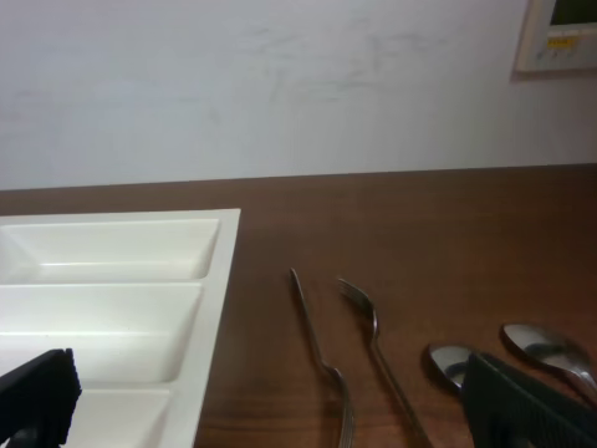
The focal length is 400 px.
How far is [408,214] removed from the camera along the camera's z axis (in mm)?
515

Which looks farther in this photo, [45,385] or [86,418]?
[86,418]

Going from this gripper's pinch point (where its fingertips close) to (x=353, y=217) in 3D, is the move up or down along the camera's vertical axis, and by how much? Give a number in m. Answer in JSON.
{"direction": "up", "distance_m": 0.043}

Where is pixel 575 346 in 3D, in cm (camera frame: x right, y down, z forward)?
(20.6, 9.2, 31.8)

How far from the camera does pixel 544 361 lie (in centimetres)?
30.8

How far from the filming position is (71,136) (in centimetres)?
57.5

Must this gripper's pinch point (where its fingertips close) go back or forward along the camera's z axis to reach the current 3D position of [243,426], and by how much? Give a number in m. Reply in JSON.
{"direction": "forward", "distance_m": 0.168}

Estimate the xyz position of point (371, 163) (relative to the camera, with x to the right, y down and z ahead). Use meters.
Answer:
(0.110, -0.092, 0.627)

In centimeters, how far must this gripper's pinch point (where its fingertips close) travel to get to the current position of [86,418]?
20.9

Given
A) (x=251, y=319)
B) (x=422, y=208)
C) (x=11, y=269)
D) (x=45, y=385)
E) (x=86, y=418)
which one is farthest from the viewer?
(x=422, y=208)

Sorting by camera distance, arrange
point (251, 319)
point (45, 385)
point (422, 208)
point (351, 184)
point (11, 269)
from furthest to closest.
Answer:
point (351, 184) > point (422, 208) > point (11, 269) > point (251, 319) > point (45, 385)

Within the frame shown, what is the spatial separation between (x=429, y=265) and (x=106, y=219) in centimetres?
33.7

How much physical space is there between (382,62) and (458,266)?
30.0 cm

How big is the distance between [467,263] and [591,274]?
0.111 metres

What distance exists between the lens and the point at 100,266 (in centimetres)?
42.0

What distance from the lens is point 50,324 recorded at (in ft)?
1.086

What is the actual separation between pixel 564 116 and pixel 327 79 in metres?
0.346

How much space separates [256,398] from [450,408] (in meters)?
0.130

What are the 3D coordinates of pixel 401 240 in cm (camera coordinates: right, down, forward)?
(11.4, 1.9, 46.2)

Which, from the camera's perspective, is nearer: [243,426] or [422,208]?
[243,426]

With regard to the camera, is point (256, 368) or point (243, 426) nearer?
point (243, 426)

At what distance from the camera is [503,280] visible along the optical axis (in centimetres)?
39.9

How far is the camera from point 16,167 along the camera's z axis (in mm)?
589

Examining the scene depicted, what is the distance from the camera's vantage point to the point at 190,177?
0.618m

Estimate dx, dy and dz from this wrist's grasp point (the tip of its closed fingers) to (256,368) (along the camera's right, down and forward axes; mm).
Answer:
(-24, 75, 209)

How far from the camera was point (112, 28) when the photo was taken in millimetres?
513

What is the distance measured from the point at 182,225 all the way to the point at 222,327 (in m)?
0.121
